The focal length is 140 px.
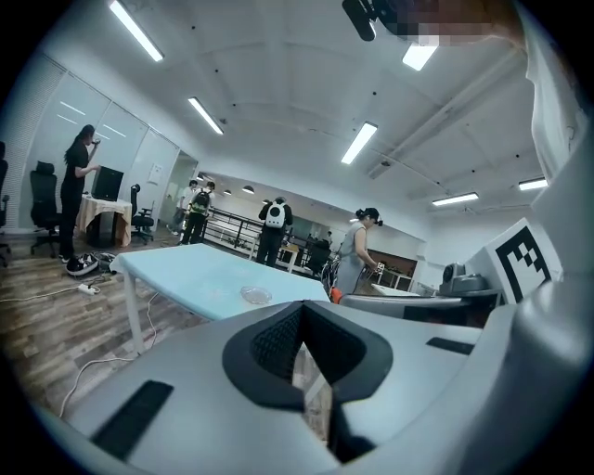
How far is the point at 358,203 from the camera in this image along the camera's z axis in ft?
12.479

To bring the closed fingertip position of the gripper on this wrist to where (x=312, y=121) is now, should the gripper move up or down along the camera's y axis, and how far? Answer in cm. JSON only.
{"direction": "up", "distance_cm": 258.9}

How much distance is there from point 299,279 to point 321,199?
3.036m

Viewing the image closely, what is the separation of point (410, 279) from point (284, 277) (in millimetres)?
5138

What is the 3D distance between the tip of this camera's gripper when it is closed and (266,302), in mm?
622

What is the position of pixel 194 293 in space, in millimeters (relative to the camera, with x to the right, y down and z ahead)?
(-439, 249, 492)

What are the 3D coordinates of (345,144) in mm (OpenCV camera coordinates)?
(1160, -2209, 2956)

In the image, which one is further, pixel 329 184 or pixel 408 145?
pixel 329 184

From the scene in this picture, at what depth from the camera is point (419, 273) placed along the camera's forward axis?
3.780 meters

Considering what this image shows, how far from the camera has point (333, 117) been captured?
2314 millimetres

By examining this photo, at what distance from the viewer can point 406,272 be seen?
4.386 meters

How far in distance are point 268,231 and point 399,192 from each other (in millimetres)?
4191

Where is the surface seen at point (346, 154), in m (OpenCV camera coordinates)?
(0.913, -1.514, 2.337)

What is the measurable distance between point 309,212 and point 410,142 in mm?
4045

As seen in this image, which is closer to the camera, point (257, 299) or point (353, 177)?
point (257, 299)

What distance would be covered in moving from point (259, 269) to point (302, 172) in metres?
3.364

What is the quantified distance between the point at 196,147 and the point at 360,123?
418.3cm

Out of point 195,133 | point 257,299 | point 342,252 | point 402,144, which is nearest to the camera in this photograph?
point 257,299

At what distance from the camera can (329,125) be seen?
2575mm

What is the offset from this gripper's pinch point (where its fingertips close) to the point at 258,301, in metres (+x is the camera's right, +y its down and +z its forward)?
(-0.197, 0.264, 0.514)

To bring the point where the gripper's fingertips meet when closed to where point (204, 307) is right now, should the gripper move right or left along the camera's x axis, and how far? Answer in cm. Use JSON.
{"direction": "left", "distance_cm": 36.7}

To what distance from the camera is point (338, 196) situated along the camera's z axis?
3780 millimetres

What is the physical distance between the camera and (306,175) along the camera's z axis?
3725 millimetres

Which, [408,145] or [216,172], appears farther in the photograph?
[216,172]

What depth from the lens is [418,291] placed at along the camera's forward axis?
139.24 inches

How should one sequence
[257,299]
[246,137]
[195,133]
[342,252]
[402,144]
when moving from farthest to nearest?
[246,137]
[195,133]
[402,144]
[342,252]
[257,299]

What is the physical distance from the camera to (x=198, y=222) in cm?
277.6
